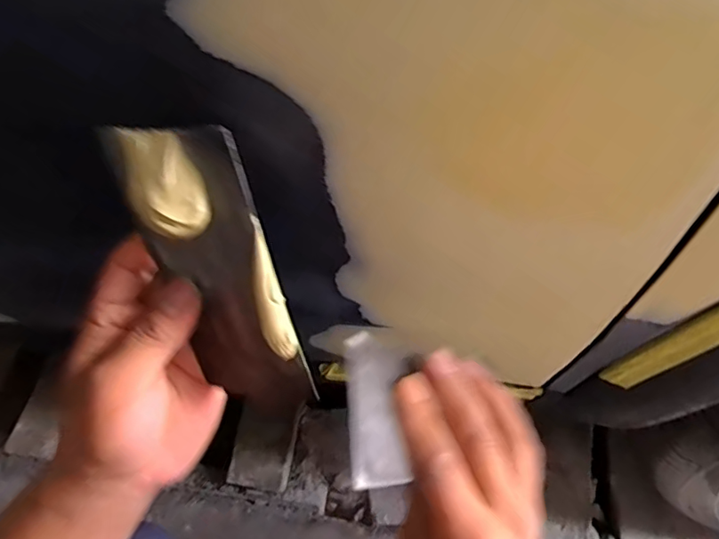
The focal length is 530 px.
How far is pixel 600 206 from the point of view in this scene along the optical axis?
11.13 inches

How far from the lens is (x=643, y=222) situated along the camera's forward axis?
286mm

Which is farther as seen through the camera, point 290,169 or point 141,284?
point 290,169

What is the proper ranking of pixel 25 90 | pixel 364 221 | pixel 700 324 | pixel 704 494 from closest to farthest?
pixel 364 221 → pixel 700 324 → pixel 25 90 → pixel 704 494

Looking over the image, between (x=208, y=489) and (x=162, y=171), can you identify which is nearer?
(x=162, y=171)

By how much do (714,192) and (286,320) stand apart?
0.733ft

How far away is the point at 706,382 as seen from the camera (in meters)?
0.425

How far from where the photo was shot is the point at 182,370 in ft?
0.899

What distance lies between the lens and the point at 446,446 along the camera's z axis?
263 mm

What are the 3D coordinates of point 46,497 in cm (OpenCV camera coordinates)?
(-15.1, 11.0, 25.6)

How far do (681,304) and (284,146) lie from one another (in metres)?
0.281

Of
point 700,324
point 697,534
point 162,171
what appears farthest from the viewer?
point 697,534

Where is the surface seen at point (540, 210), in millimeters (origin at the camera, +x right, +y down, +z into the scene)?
(99, -32, 294)

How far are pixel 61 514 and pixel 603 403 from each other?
1.518 feet

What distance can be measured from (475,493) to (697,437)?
42.8cm

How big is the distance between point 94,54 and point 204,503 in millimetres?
713

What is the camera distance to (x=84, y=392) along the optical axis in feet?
0.786

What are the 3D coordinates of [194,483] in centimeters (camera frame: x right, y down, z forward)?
(-28.8, 37.3, 92.8)

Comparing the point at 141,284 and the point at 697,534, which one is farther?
the point at 697,534

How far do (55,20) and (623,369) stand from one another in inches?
21.35

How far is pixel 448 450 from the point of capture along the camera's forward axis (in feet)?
0.860

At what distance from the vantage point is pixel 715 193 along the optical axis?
10.69 inches

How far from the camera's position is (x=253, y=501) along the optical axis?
89.7cm
